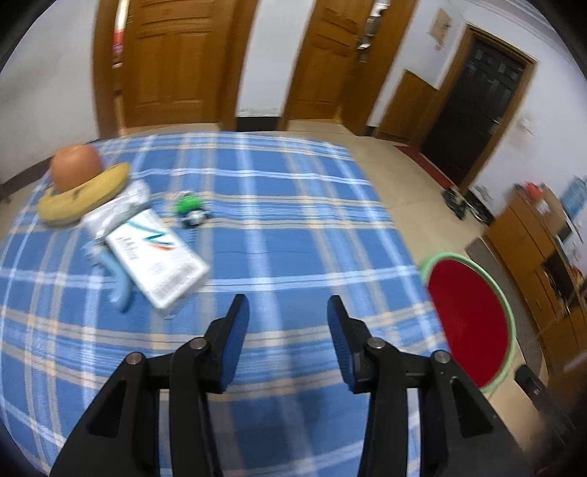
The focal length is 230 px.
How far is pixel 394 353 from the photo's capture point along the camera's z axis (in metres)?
0.069

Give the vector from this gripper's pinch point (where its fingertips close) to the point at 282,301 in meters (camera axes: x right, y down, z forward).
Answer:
(-0.007, 0.013, 0.048)

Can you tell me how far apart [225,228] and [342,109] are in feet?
8.101

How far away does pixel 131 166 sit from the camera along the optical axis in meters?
0.234

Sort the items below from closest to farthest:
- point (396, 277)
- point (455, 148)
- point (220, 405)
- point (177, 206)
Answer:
1. point (220, 405)
2. point (177, 206)
3. point (396, 277)
4. point (455, 148)

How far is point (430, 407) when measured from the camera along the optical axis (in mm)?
48

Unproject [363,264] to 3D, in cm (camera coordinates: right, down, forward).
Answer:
(7.4, 2.3, 22.1)

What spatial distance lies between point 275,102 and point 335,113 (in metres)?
1.009

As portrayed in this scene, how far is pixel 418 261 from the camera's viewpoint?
109.4cm

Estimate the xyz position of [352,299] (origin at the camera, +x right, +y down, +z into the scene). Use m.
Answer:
(0.056, 0.052, 0.194)

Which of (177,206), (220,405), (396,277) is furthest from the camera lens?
(396,277)

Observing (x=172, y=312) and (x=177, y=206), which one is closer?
(x=172, y=312)

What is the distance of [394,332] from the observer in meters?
0.180

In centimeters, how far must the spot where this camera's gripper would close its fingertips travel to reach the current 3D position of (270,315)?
4.6

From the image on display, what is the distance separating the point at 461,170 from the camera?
6.556 feet

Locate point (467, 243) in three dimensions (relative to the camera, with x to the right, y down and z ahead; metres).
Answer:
(1.396, 0.010, 1.375)

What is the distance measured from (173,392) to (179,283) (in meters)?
0.107

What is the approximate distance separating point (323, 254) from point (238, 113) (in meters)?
1.543

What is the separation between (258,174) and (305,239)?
11.0cm

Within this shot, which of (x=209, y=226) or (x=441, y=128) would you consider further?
(x=441, y=128)

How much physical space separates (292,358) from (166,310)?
98mm

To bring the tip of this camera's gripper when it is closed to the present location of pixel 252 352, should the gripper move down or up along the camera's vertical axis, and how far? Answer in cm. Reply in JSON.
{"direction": "down", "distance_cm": 4.4}

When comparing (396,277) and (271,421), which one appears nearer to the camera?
(271,421)

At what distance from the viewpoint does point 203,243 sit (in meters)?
0.193

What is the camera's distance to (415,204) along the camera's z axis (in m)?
1.471

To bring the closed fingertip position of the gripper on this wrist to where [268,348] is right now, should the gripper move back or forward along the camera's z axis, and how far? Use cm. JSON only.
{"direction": "forward", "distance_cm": 2.1}

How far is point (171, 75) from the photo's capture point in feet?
3.640
